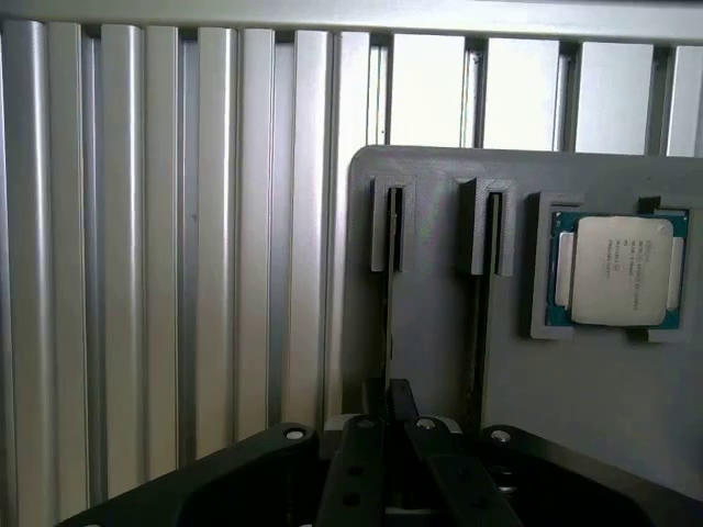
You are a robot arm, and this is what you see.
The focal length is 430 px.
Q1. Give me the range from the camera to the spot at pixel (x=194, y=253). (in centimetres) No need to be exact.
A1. 19

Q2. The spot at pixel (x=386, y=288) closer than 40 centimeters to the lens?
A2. yes

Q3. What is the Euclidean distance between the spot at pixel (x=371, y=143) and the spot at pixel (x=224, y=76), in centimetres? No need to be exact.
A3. 7

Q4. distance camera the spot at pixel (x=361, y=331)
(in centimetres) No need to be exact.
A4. 18

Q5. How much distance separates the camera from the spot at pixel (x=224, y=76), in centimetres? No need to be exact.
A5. 18

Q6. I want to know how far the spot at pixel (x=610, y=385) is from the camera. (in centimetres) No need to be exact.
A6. 18

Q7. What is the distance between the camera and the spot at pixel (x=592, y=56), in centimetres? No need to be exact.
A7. 18

